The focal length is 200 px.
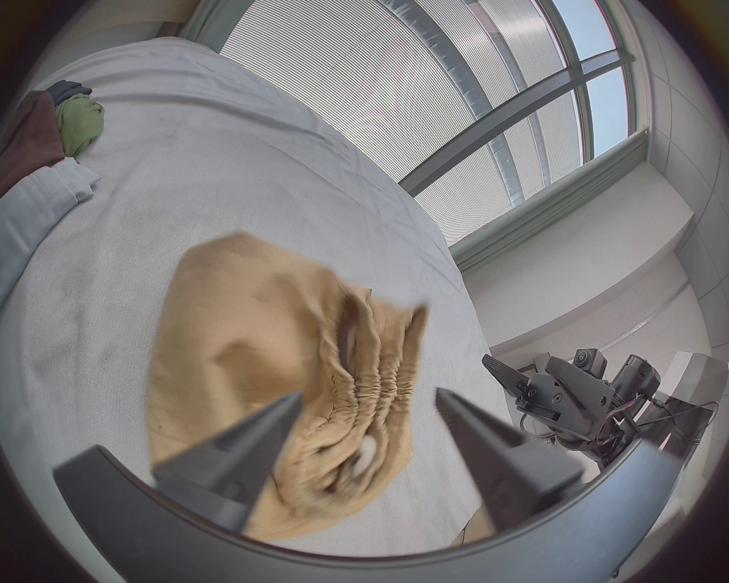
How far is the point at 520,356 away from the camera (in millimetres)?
1659

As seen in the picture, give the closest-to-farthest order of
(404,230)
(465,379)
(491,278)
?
(465,379)
(404,230)
(491,278)

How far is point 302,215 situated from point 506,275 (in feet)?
6.21

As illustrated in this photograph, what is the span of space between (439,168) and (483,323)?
1.34m

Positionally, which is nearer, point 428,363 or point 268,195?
point 268,195

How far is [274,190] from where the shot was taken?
0.904 feet

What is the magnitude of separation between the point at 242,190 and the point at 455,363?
55.8 centimetres

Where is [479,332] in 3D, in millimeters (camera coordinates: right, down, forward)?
(543, 189, 836)

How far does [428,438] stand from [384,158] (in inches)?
52.71

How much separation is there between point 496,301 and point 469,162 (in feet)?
3.89

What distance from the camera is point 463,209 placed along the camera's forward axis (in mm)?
1347

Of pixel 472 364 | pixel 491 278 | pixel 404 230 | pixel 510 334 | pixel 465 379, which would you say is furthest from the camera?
pixel 491 278

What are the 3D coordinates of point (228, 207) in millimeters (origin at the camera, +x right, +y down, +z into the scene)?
(-169, -106, 204)

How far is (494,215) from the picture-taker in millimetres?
1389

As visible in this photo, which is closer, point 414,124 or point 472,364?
point 472,364

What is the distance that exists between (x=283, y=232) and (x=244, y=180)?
0.345 ft

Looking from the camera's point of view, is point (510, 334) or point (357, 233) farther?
point (510, 334)

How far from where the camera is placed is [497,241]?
4.872 ft

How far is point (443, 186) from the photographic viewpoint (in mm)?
1192

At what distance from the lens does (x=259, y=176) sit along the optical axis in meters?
0.26

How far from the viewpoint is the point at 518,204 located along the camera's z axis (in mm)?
1300

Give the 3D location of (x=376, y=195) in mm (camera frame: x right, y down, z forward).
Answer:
(44, -337, 644)

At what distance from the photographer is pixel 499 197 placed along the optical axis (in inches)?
49.42
